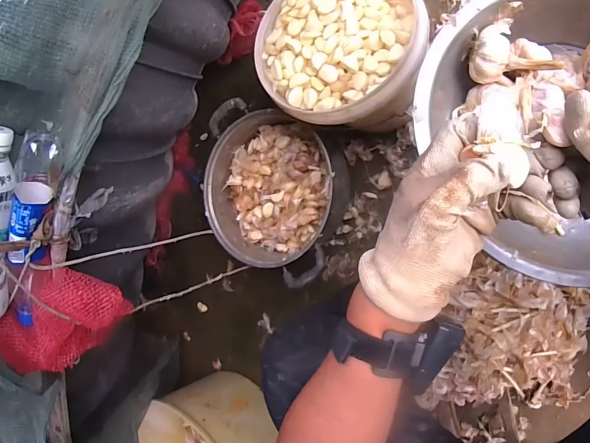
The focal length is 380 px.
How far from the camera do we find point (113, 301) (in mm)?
410

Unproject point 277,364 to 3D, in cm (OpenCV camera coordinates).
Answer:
(-2.1, 12.6, 32.9)

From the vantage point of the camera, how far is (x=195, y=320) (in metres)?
1.005

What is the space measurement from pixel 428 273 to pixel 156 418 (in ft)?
2.984

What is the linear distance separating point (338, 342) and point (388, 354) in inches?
1.48

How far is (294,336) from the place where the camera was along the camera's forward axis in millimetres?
346

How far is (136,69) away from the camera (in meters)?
0.444

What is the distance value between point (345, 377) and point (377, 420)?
47mm

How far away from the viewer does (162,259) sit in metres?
1.038

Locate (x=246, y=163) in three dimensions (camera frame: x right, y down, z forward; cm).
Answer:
(-10.3, -11.6, 77.1)

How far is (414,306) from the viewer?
237mm

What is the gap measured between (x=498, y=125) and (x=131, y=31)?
356 millimetres

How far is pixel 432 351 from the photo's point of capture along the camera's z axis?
0.277 metres

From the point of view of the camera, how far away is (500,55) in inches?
12.29

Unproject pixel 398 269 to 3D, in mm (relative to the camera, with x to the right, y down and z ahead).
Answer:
(65, 30, 232)

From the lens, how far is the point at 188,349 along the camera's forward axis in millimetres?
1026
